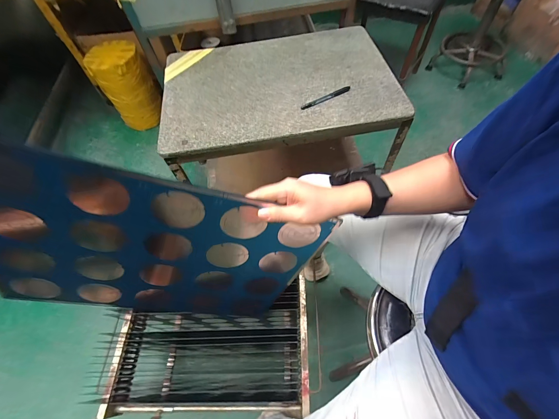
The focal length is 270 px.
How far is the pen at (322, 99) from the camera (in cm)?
67.8
